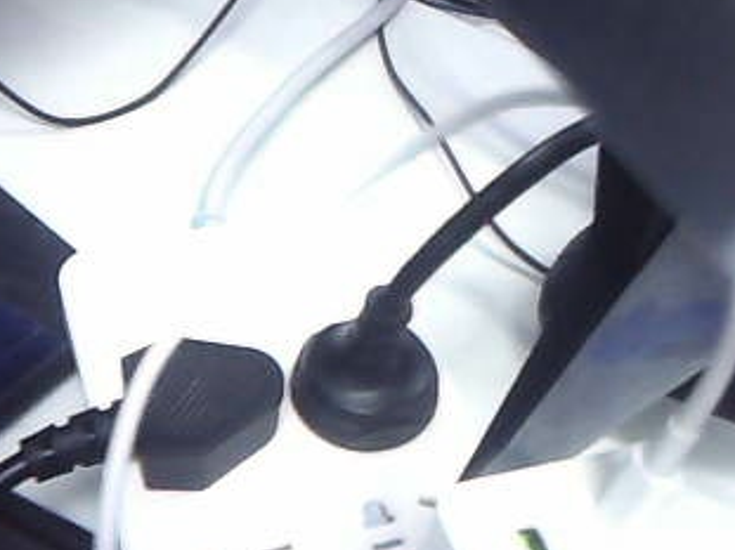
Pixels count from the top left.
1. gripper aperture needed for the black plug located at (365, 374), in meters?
About 0.034 m
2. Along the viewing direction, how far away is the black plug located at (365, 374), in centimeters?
About 25.9 cm
